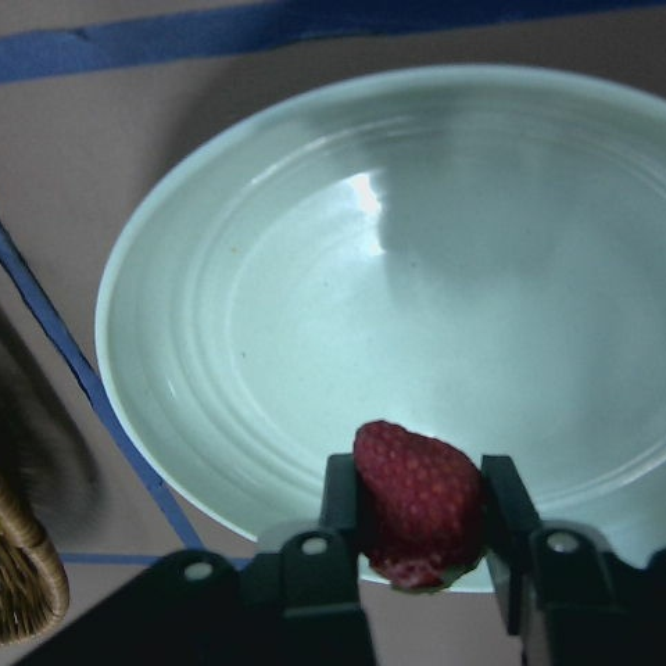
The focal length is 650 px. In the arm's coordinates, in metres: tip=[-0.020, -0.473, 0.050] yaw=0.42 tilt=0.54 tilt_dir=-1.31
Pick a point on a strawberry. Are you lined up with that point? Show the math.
Strawberry: pixel (422, 521)
Spot straight below the gripper: (430, 357)
Offset right in the image: about 0.001 m
Offset up in the image: about 0.022 m (as if seen from straight overhead; perspective puts the point's pixel below the landing spot)
Image right, in the arm's axes = (cos(yaw), sin(yaw)) = (cos(0.42), sin(0.42)) = (0.913, 0.408)
Image up, in the arm's axes = (-sin(yaw), cos(yaw)) = (-0.408, 0.913)
Move = offset right * image right + offset up * image up = 0.001 * (0.913, 0.408) + 0.022 * (-0.408, 0.913) = (-0.008, 0.020) m
New position = tip + move = (-0.020, -0.473) + (-0.008, 0.020) = (-0.028, -0.453) m
Distance to move = sqrt((-0.008)^2 + 0.020^2) = 0.022 m
Lined up (within 0.02 m)? 0.022 >= 0.02, so no
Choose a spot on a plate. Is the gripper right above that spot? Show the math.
Plate: pixel (541, 267)
Spot straight below the gripper: (430, 357)
Offset right in the image: about 0.028 m
Offset up in the image: about 0.035 m
Image right, in the arm's axes = (cos(yaw), sin(yaw)) = (cos(0.42), sin(0.42)) = (0.913, 0.408)
Image up, in the arm's axes = (-sin(yaw), cos(yaw)) = (-0.408, 0.913)
Move = offset right * image right + offset up * image up = 0.028 * (0.913, 0.408) + 0.035 * (-0.408, 0.913) = (0.011, 0.043) m
New position = tip + move = (-0.020, -0.473) + (0.011, 0.043) = (-0.009, -0.430) m
Distance to move = sqrt(0.011^2 + 0.043^2) = 0.044 m
Lined up (within 0.02 m)? 0.044 >= 0.02, so no
